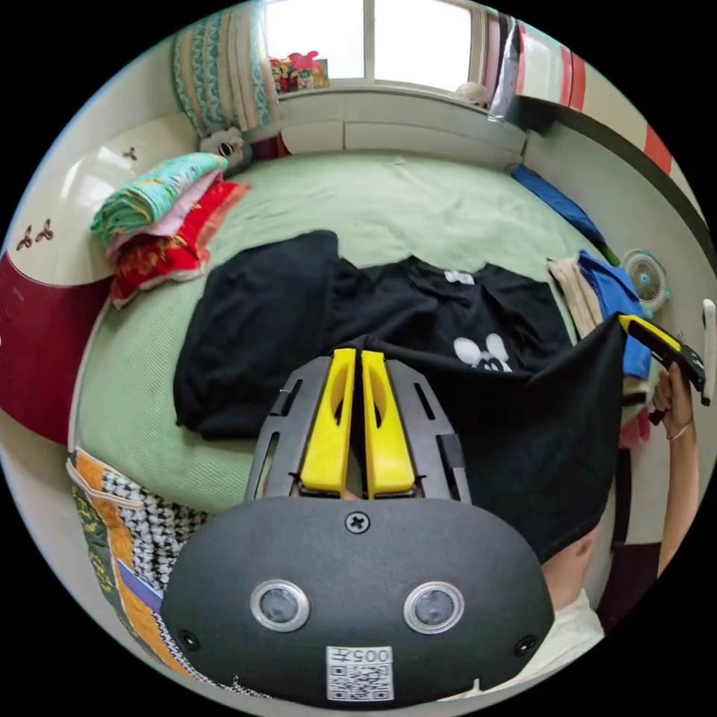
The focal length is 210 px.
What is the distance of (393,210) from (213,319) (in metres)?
0.61

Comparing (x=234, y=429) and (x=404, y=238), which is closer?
(x=234, y=429)

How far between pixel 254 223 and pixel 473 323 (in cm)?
75.1

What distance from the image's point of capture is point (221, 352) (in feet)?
1.07

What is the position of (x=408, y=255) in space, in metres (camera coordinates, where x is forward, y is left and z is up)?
(0.472, -0.112, 0.269)

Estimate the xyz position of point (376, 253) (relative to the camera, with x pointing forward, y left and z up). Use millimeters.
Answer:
(473, -33, 270)

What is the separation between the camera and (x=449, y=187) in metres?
0.72

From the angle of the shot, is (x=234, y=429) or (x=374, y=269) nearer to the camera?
(x=234, y=429)

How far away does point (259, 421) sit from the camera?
293mm

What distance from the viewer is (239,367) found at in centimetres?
31.6

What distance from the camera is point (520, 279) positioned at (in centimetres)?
45.2

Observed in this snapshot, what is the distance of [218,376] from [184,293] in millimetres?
365

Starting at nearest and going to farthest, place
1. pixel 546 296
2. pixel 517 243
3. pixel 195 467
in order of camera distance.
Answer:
pixel 195 467 < pixel 546 296 < pixel 517 243

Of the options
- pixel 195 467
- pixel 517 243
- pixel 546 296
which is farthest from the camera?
pixel 517 243

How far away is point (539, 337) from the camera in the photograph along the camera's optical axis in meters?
0.39

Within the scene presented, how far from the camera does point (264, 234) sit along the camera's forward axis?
21.29 inches

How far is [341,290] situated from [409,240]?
291 millimetres

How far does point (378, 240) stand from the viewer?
0.50m

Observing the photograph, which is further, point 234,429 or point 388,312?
point 388,312

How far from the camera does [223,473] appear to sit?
29.2 centimetres

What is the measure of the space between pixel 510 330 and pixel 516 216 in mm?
728

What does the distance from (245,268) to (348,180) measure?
0.70 metres

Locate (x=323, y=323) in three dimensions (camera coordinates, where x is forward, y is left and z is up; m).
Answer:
(0.349, 0.067, 0.070)
